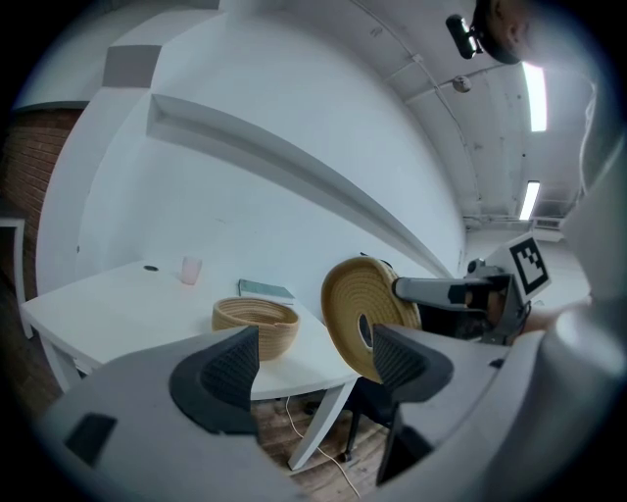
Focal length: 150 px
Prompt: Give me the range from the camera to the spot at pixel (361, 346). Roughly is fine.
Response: 8 inches

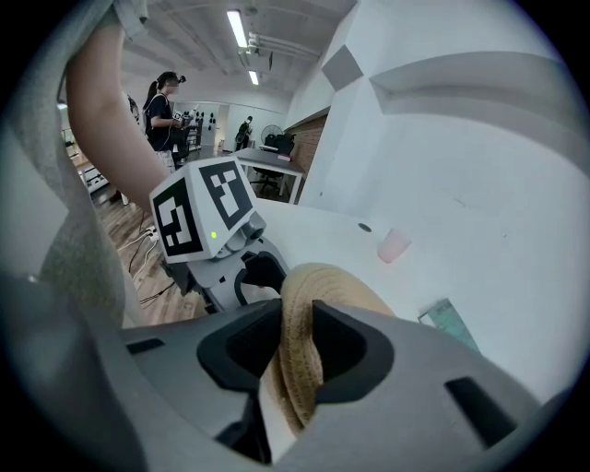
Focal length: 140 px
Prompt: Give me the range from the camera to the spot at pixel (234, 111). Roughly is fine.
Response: 172 inches

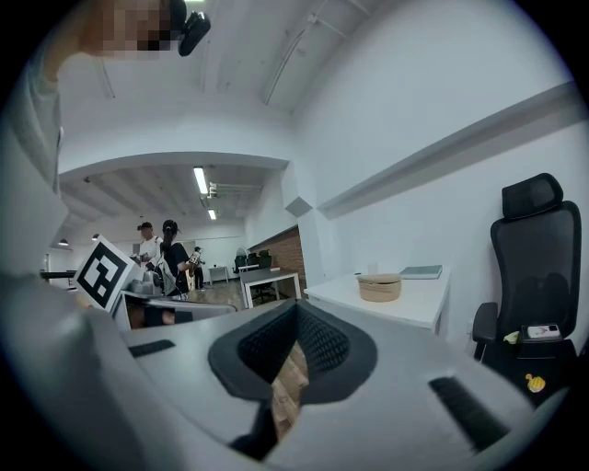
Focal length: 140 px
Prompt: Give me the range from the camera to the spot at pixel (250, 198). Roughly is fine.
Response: 199 inches

